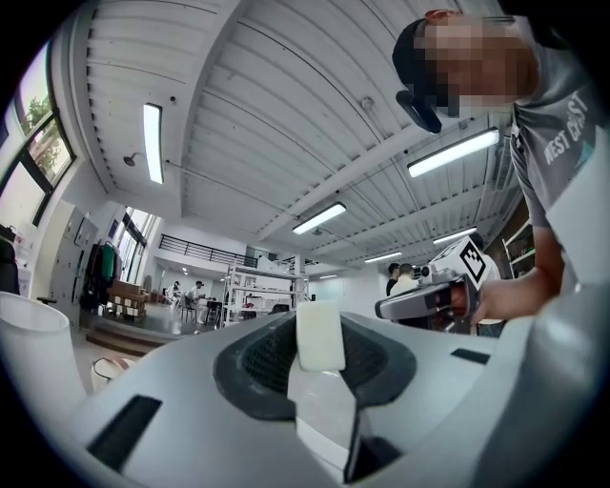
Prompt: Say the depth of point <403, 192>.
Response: about 219.0 centimetres

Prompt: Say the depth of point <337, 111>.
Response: about 115.2 centimetres

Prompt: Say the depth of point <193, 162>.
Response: about 160.1 centimetres

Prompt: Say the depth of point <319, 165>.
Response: about 182.0 centimetres

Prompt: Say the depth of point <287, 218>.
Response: about 277.8 centimetres

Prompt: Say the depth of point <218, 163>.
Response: about 169.9 centimetres

